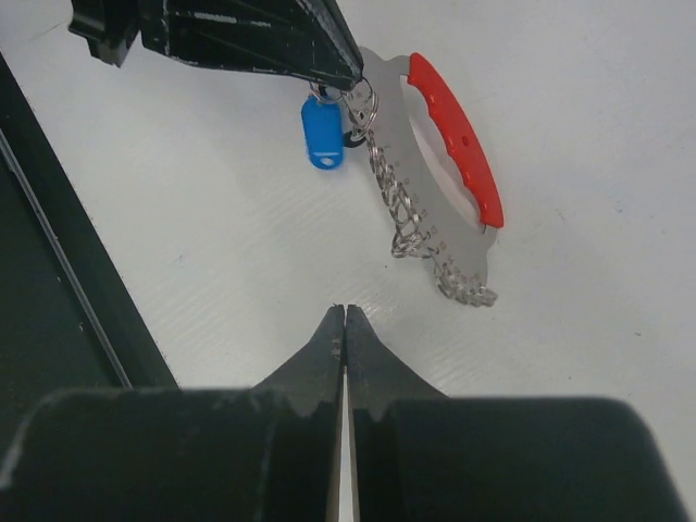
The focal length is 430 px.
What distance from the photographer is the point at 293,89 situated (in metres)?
0.305

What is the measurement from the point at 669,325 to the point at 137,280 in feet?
1.123

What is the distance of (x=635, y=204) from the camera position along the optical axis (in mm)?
269

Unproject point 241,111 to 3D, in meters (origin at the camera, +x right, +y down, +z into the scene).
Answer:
(-0.077, -0.112, 0.305)

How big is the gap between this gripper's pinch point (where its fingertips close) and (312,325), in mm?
128

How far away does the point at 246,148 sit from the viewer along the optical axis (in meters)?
0.300

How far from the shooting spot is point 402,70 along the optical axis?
228 mm

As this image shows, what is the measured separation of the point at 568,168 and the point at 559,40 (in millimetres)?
94

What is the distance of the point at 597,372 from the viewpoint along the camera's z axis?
0.254 m

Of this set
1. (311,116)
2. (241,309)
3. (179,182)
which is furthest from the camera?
(179,182)

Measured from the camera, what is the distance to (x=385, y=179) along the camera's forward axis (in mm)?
217

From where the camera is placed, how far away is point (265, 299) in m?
0.279

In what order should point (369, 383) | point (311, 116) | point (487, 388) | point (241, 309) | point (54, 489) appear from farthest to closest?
point (241, 309) → point (487, 388) → point (311, 116) → point (369, 383) → point (54, 489)

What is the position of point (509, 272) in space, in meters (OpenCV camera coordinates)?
(0.102, 0.004, 0.269)

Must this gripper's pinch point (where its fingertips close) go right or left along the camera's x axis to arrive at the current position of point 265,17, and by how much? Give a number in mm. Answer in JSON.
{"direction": "left", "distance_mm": 30}

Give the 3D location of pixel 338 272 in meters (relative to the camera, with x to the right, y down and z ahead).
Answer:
(-0.007, 0.004, 0.278)

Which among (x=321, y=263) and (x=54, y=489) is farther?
(x=321, y=263)

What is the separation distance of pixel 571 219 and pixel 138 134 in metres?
0.308

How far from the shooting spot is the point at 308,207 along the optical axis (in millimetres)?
288

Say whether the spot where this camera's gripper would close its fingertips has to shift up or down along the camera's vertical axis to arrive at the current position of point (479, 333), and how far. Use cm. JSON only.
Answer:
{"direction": "down", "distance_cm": 2.4}

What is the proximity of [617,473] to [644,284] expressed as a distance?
28.3 cm

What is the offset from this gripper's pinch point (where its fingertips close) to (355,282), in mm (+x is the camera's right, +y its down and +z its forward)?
(5, -7, 127)

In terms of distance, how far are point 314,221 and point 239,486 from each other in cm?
26.1

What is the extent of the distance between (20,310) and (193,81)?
0.667 ft

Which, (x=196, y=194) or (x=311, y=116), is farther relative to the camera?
(x=196, y=194)

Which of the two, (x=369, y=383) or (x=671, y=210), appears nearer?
(x=369, y=383)

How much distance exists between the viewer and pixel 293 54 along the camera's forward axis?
0.174 metres
